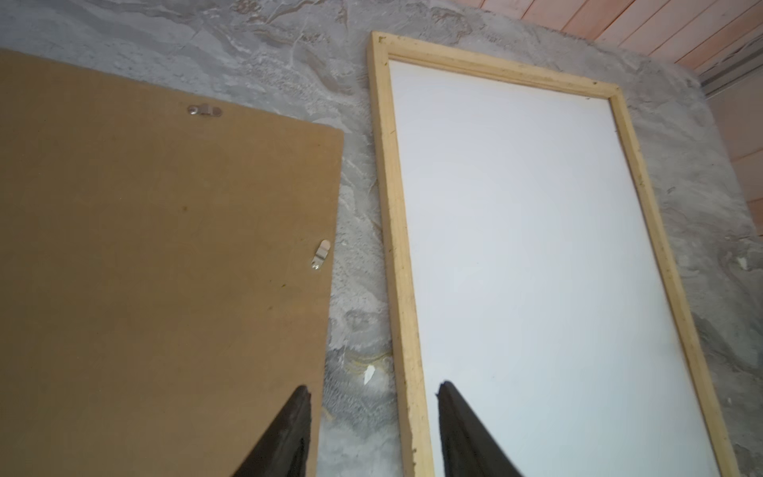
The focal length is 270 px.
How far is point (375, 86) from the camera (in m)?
0.245
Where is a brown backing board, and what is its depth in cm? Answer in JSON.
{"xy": [168, 214], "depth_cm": 18.5}
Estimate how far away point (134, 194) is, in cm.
18.2
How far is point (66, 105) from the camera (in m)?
0.183
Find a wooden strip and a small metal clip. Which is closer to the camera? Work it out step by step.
Wooden strip: pixel (666, 262), depth ≈ 31.0 cm
Small metal clip: pixel (322, 252), depth ≈ 20.6 cm
Depths: 20.6 < 31.0
Closer: small metal clip
